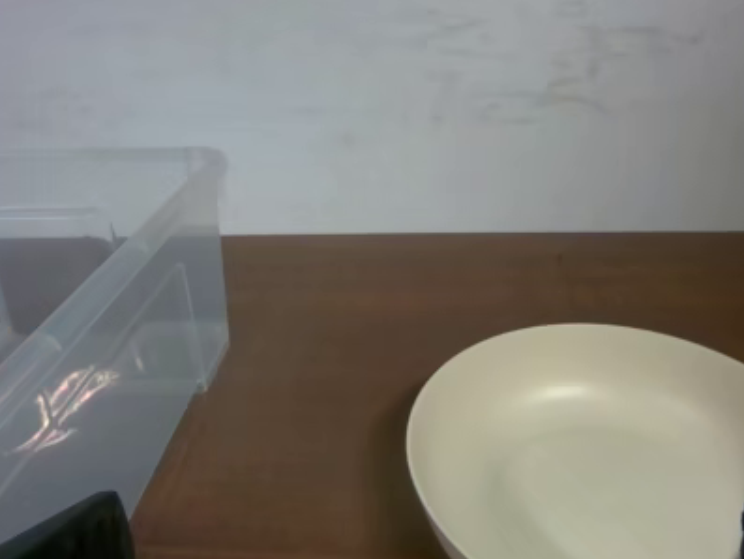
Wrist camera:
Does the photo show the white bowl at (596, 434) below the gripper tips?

no

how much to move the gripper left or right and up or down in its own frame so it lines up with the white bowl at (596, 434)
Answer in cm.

10.2 cm right / 14.8 cm down

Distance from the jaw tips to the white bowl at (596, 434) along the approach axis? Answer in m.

around 0.223 m

